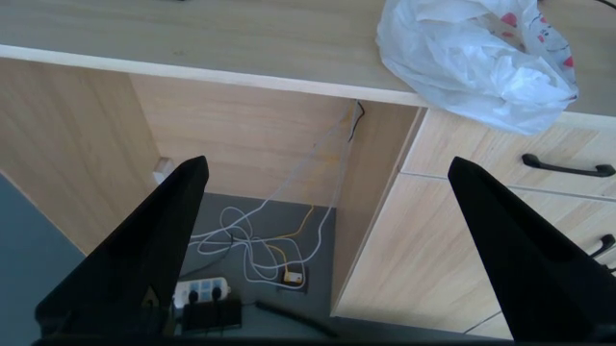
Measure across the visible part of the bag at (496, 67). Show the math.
Real size ≈ 25.3 cm
Endpoints: (386, 67), (574, 67)
Size in the image = 574 - 386 = 188 px
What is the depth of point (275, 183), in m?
1.30
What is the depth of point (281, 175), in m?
1.26
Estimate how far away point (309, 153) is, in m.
1.15
